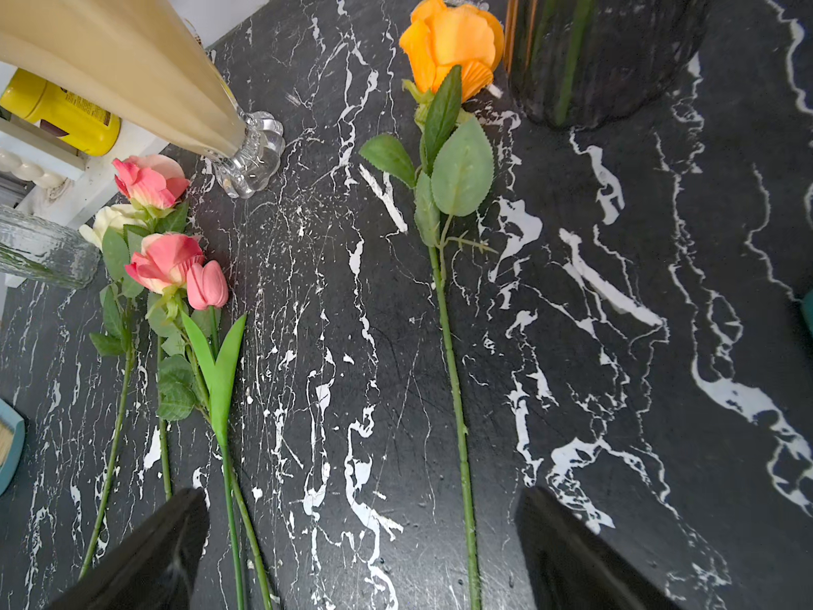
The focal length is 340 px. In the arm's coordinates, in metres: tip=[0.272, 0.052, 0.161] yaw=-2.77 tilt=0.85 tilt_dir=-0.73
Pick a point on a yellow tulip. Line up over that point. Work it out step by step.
Yellow tulip: at (449, 36)
Spot straight below the gripper: (466, 451)
Gap right in the image ≈ 0.017 m (as if seen from straight overhead; perspective puts the point's pixel left of the landing spot)
Gap up in the image ≈ 0.250 m
Image right, in the arm's axes = (cos(yaw), sin(yaw)) = (cos(-2.77), sin(-2.77)) = (-0.932, -0.363)
Image up, in the arm's axes = (-sin(yaw), cos(yaw)) = (0.363, -0.932)
Move = gap right × image right + gap up × image up = 0.017 × (-0.932, -0.363) + 0.250 × (0.363, -0.932) = (0.075, -0.239) m
New position = tip + move = (0.272, 0.052) + (0.075, -0.239) = (0.347, -0.187) m
Length of the move = √(0.075² + (-0.239)²) = 0.250 m
Already lined up (within 0.02 m)? 0.250 ≥ 0.02, so no
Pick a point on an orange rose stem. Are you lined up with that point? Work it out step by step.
Orange rose stem: at (433, 250)
Spot straight below the gripper: (466, 451)
Gap right in the image ≈ -0.014 m
Gap up in the image ≈ 0.129 m
Image right, in the arm's axes = (cos(yaw), sin(yaw)) = (cos(-2.77), sin(-2.77)) = (-0.932, -0.363)
Image up, in the arm's axes = (-sin(yaw), cos(yaw)) = (0.363, -0.932)
Move = gap right × image right + gap up × image up = -0.014 × (-0.932, -0.363) + 0.129 × (0.363, -0.932) = (0.060, -0.115) m
New position = tip + move = (0.272, 0.052) + (0.060, -0.115) = (0.332, -0.063) m
Length of the move = √(0.060² + (-0.115)²) = 0.130 m
Lined up (within 0.02 m)? 0.130 ≥ 0.02, so no
